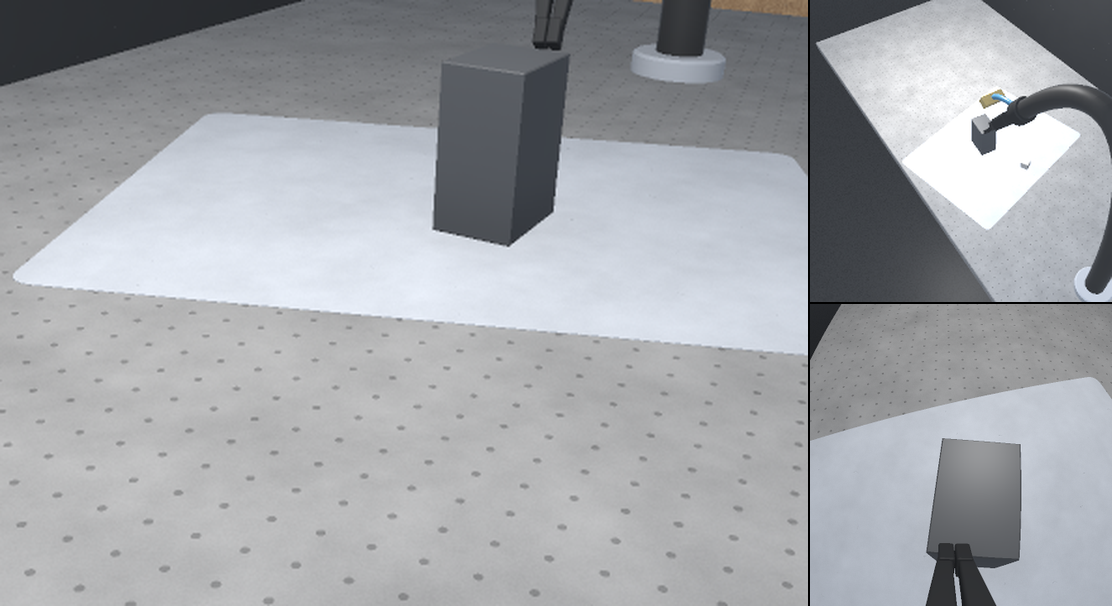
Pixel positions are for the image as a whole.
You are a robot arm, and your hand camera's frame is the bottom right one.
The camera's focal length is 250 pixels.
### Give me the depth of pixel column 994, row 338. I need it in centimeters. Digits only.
35.2

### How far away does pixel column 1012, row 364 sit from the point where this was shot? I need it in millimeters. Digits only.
324

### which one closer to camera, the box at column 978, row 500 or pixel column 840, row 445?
box at column 978, row 500

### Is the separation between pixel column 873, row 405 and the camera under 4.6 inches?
No

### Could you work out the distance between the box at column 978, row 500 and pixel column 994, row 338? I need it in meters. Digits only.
0.298

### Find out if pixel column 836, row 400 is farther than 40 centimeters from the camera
No

